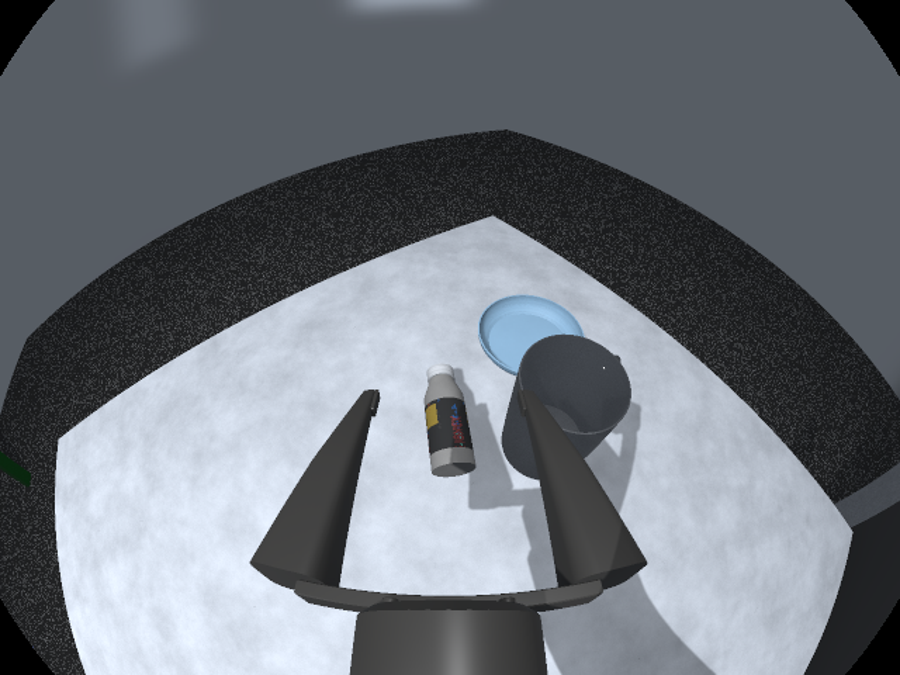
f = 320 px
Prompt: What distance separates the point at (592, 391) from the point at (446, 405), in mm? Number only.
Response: 145

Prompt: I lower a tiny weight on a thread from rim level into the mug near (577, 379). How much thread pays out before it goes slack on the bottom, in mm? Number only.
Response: 114

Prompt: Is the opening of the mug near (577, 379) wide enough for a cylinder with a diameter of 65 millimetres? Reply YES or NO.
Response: YES

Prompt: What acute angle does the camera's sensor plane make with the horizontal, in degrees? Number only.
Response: 42

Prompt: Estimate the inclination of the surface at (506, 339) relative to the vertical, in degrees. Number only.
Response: 90

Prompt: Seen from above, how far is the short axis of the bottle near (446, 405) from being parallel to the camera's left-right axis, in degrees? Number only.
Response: 7

